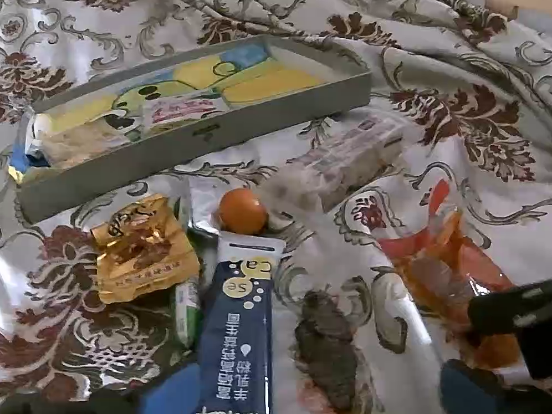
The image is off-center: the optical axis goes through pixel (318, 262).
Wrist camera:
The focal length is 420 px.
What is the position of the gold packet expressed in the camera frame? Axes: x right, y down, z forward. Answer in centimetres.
(-10.8, -0.7, 23.8)
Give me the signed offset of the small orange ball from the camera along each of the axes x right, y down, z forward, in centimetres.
(-5.1, -3.7, 26.8)
